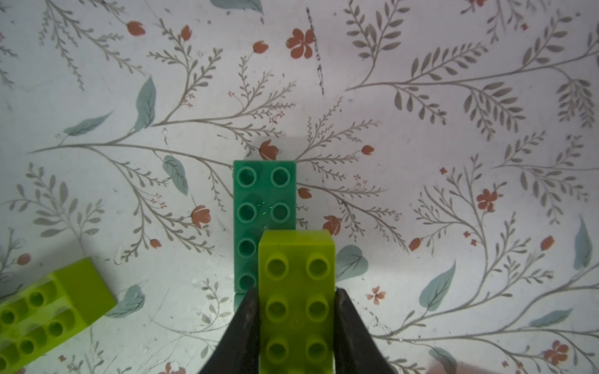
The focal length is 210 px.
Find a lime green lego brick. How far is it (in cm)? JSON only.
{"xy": [296, 255], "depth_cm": 8.1}
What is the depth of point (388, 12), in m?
0.122
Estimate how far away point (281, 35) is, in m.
0.120
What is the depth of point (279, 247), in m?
0.081
